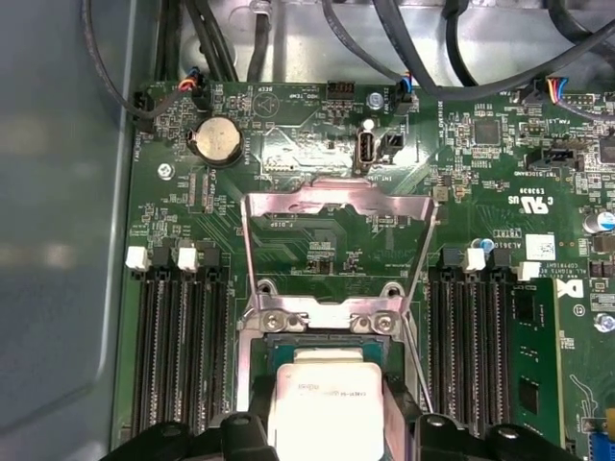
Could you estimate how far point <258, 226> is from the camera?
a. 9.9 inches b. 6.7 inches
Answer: b.
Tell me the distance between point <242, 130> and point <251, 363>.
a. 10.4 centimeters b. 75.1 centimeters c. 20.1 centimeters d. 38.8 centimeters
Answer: a.
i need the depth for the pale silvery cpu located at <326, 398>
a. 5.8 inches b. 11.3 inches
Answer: a.
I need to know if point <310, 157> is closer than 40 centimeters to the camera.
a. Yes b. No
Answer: a.
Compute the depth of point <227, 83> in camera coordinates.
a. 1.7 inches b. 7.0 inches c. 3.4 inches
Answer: b.
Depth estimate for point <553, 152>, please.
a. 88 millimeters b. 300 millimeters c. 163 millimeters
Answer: c.
